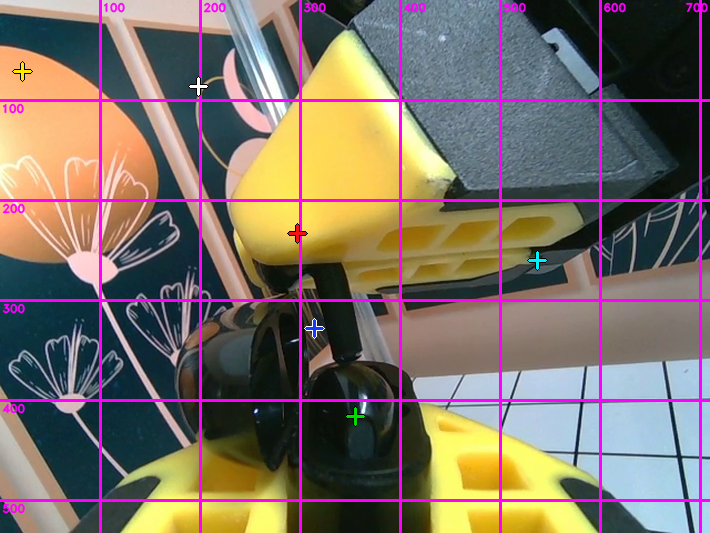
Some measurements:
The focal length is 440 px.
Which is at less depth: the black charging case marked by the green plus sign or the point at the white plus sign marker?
The black charging case marked by the green plus sign

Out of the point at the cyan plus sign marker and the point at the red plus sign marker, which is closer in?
The point at the red plus sign marker

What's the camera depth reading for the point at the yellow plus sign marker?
52.1cm

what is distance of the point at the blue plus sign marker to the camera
83.8cm

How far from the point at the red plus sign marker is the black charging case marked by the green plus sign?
3.2cm

